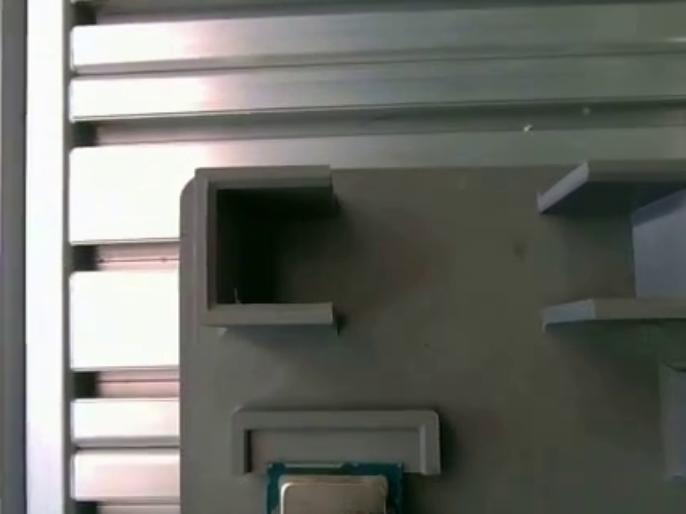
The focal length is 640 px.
which is deeper the cpu at pixel x=309, y=511 or the spot at x=678, y=20
For the cpu at pixel x=309, y=511 versus the spot at x=678, y=20, the deeper object is the spot at x=678, y=20.
Which one is more distant from the lens: the spot at x=429, y=466 or the spot at x=79, y=314?
Depth comparison of the spot at x=429, y=466 and the spot at x=79, y=314: the farther is the spot at x=79, y=314.
Checking: how far is the spot at x=119, y=240 from my camera right now?
Looking through the camera, the spot at x=119, y=240 is about 7.9in away.
Camera-to-spot at x=543, y=448 range?
The spot at x=543, y=448 lies at roughly 7.2in from the camera.
What's the length of the vector from the cpu at pixel x=309, y=511 to the spot at x=575, y=296?
The vector from the cpu at pixel x=309, y=511 to the spot at x=575, y=296 has a length of 3.9in.
What distance separates the spot at x=575, y=296 from the camera?
The spot at x=575, y=296 appears at a camera distance of 7.4in.
what is distance of the spot at x=383, y=288 to the camera
The z-distance from the camera to the spot at x=383, y=288 is 7.5in.
How far does the spot at x=383, y=288 sit from the spot at x=79, y=314?
The distance from the spot at x=79, y=314 to the spot at x=383, y=288 is 3.8in.
